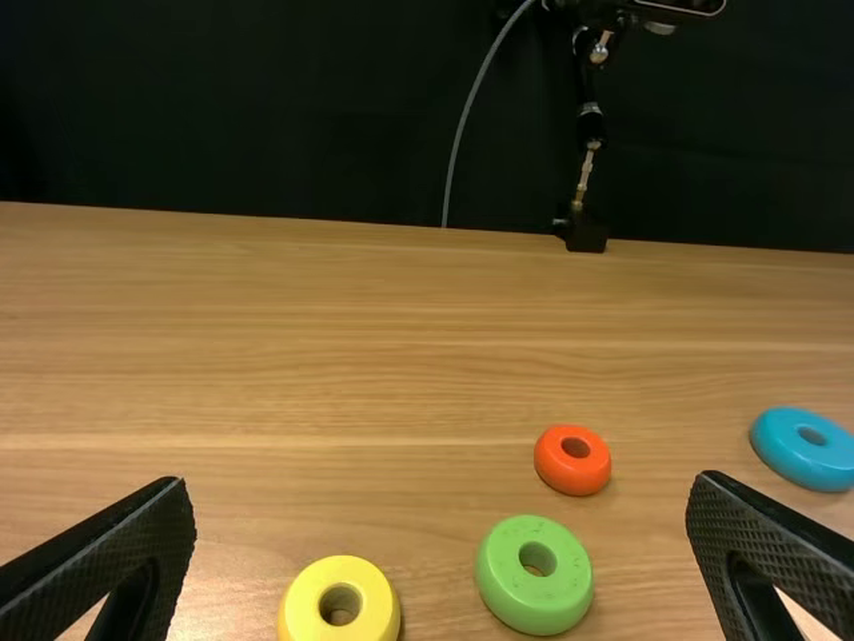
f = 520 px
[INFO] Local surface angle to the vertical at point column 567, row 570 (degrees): 88
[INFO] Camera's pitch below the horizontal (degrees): 31
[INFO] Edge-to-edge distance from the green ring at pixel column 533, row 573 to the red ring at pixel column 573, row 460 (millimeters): 37
